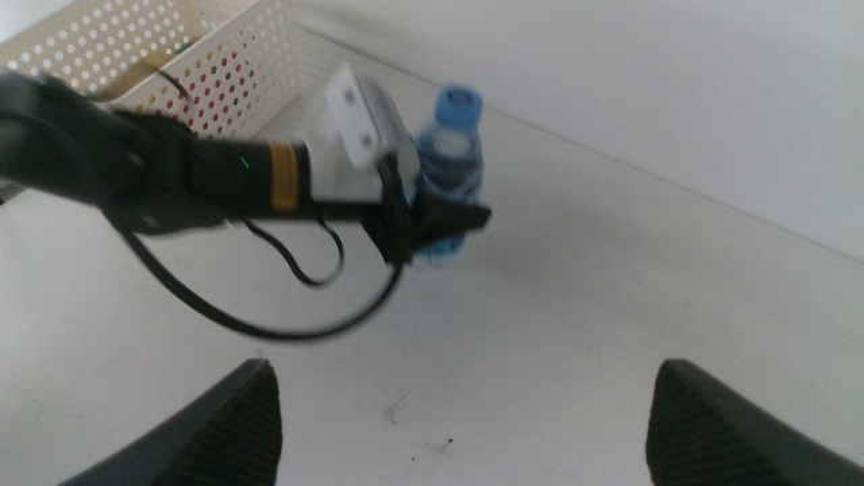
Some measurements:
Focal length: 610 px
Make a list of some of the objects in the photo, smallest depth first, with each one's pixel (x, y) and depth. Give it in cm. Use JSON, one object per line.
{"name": "white perforated plastic basket", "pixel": [234, 60], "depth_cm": 60.9}
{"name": "brown object", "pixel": [150, 64], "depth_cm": 71.2}

